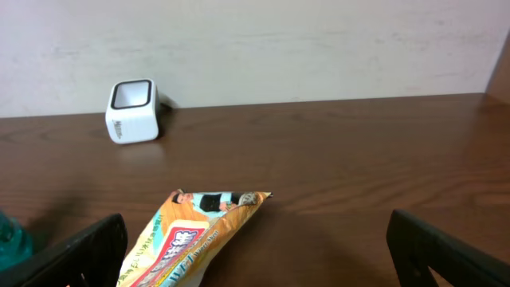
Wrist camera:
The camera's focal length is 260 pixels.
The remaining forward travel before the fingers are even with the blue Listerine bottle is five inches.
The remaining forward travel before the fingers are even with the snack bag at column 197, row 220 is five inches.
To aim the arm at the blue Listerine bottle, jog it nine inches left and five inches down.
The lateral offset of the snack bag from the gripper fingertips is two inches left.
